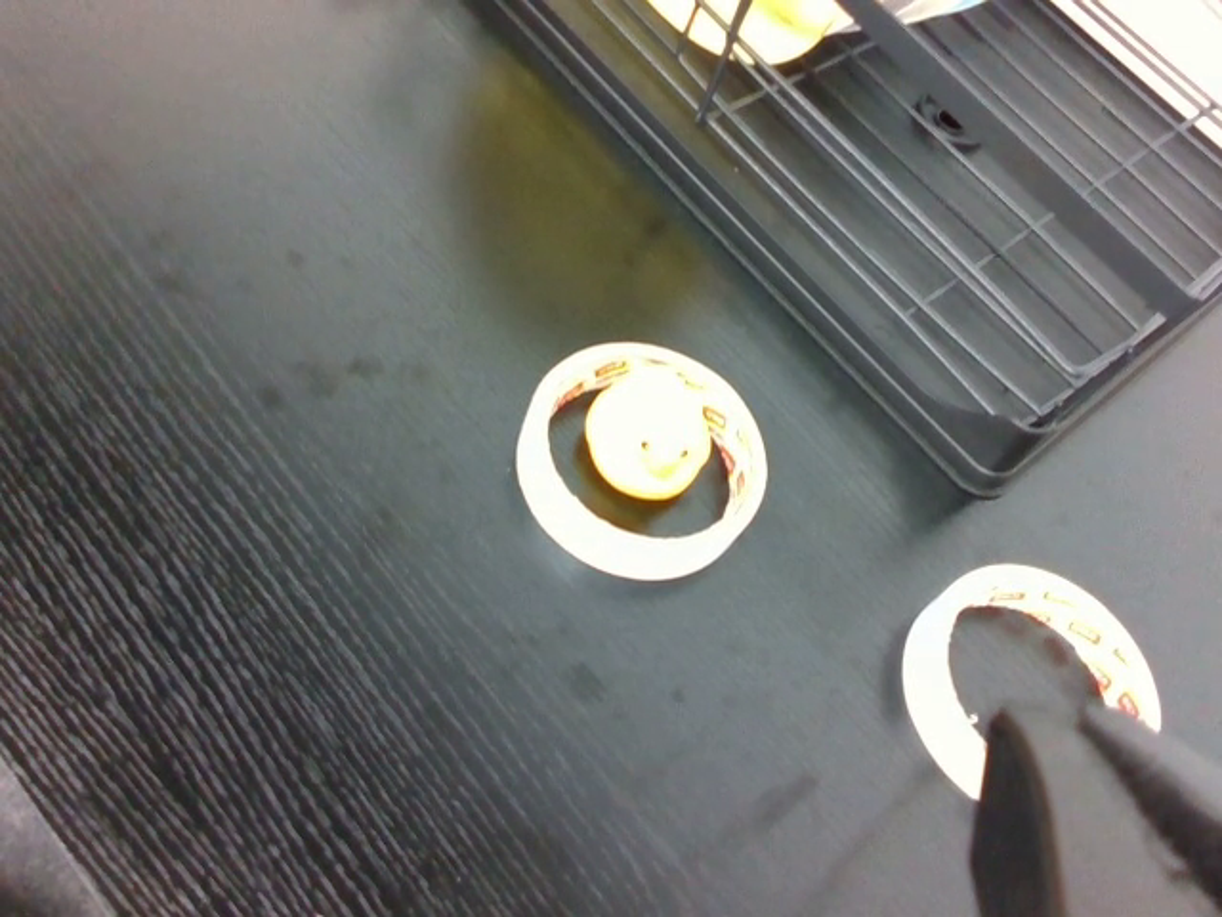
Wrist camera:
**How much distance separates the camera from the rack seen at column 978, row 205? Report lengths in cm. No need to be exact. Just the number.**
58

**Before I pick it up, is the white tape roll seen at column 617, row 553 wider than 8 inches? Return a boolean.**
false

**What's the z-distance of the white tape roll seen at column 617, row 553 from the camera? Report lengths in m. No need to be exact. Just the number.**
0.42

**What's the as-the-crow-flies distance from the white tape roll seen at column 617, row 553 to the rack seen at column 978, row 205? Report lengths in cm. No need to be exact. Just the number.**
29

